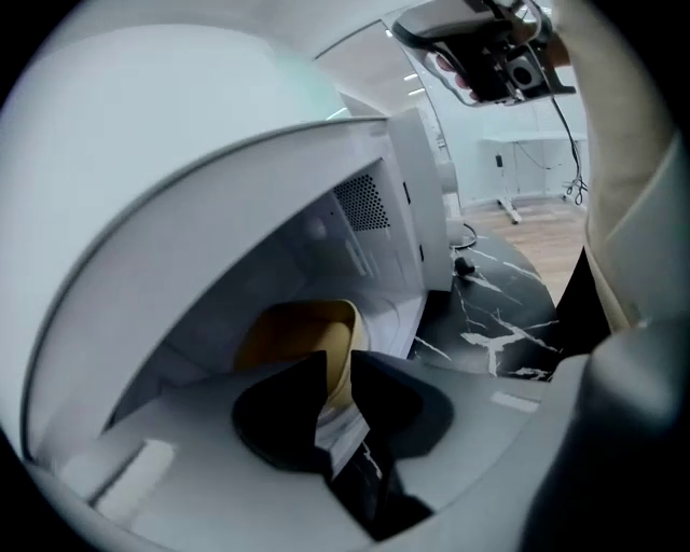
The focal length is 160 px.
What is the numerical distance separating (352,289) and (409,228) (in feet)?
0.424

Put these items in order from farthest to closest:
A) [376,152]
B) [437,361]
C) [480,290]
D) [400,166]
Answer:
[480,290] > [437,361] > [400,166] > [376,152]

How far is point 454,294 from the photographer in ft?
0.709

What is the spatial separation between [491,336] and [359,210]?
22.0 centimetres

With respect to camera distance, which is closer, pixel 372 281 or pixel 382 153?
pixel 382 153

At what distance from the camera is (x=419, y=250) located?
0.628 feet

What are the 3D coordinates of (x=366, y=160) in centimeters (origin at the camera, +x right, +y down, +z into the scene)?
(1.6, -8.4, 10.5)

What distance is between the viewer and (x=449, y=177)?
0.143 m

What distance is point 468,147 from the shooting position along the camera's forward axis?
4.566 feet

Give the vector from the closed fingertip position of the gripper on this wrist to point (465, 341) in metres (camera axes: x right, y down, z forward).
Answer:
(0.140, 0.029, 0.054)

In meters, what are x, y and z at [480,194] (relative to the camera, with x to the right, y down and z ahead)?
(1.806, -1.059, 1.658)

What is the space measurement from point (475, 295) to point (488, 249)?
0.395 ft

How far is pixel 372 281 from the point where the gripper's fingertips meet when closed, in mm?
136

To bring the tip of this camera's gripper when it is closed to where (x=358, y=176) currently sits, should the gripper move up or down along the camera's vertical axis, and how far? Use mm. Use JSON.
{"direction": "up", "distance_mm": 149}

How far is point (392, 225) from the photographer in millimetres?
164

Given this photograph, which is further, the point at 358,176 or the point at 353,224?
the point at 353,224

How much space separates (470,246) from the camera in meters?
0.271

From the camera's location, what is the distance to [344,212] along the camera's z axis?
184 mm

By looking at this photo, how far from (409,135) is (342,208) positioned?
103 millimetres

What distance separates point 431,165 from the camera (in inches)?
5.07

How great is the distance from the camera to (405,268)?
19.3cm

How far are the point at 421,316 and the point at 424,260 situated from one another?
0.246 feet

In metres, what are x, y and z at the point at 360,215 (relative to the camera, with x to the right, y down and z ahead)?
(0.018, -0.066, 0.174)

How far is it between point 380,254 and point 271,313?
200 mm

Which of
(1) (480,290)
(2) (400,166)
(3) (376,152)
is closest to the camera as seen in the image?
(3) (376,152)

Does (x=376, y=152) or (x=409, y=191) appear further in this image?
(x=409, y=191)
